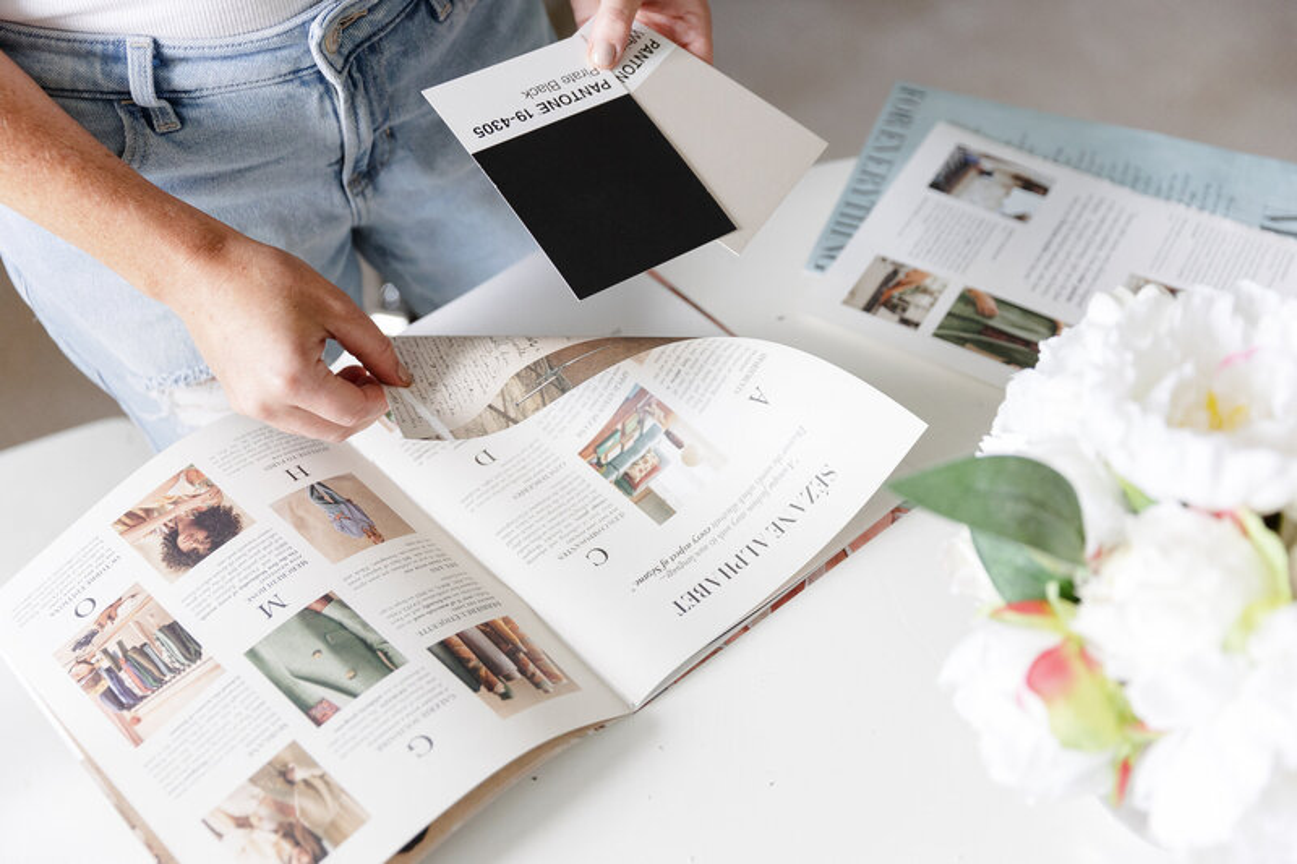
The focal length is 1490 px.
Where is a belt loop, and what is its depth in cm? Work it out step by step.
Location: (146, 85)
Opposite edges: (132, 36), (164, 132)
Span in pixels = √((164 - 132)² + (132 - 36)²) = 101 px
Physical span ≈ 5.1 cm
Depth = focal length × physical span / span in pixels = 1490 × 5.1 / 101 = 75.2 cm
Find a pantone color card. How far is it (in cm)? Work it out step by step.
Location: (579, 166)
Opposite edges: (469, 75), (686, 250)
Span in pixels = √((686 - 469)² + (250 - 75)²) = 279 px
Physical span ≈ 13.6 cm
Depth = focal length × physical span / span in pixels = 1490 × 13.6 / 279 = 72.6 cm
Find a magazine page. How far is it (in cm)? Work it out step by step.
Location: (659, 495)
Opposite edges: (459, 538), (916, 436)
Span in pixels = √((916 - 459)² + (538 - 436)²) = 468 px
Physical span ≈ 23.3 cm
Depth = focal length × physical span / span in pixels = 1490 × 23.3 / 468 = 74.2 cm
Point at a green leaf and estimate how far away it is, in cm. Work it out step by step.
Location: (1004, 501)
Opposite edges: (890, 483), (1083, 526)
Span in pixels = √((1083 - 890)² + (526 - 483)²) = 198 px
Physical span ≈ 6.8 cm
Depth = focal length × physical span / span in pixels = 1490 × 6.8 / 198 = 51.2 cm
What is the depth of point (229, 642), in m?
0.677
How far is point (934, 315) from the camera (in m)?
0.828
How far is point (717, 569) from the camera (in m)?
0.715
